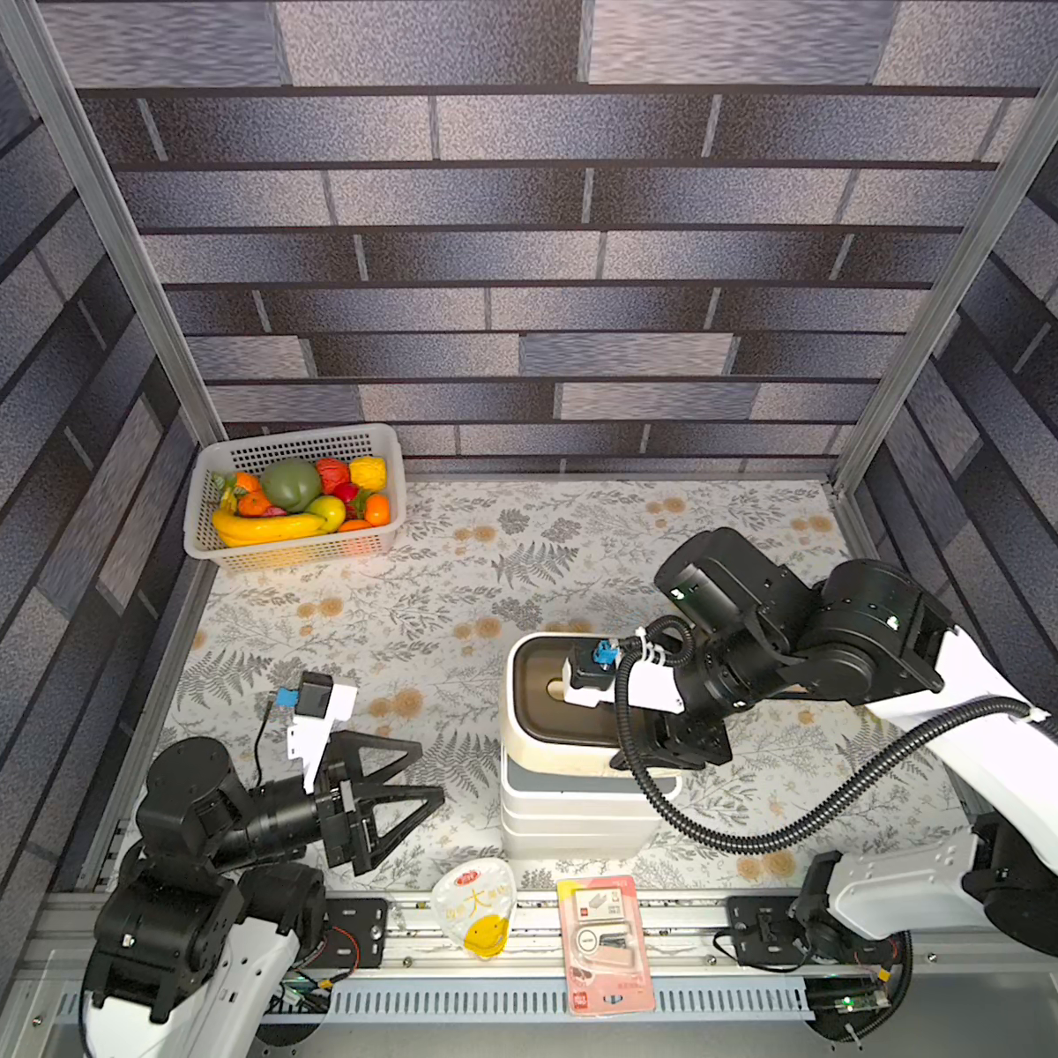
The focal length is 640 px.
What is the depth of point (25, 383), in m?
0.734
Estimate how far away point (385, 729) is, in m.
0.920
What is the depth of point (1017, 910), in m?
0.440
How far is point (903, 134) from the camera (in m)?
0.825
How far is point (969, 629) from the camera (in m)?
0.936
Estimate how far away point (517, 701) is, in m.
0.572
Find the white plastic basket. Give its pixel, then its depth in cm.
(291, 497), 108.9 cm
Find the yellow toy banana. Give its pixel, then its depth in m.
(230, 529), 1.068 m
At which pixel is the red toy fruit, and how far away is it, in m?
(333, 473), 1.152 m
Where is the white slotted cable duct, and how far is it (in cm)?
(489, 1000), 72.1 cm
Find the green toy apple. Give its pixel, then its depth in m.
(331, 508), 1.068 m
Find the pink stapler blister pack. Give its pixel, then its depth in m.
(602, 922), 0.751 m
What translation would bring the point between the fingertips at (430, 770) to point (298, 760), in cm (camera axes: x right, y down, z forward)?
-10.8, -2.3, -4.1
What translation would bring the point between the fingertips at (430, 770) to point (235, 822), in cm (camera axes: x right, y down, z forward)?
-14.2, 0.9, -8.7
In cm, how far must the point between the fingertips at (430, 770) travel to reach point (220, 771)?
18.6
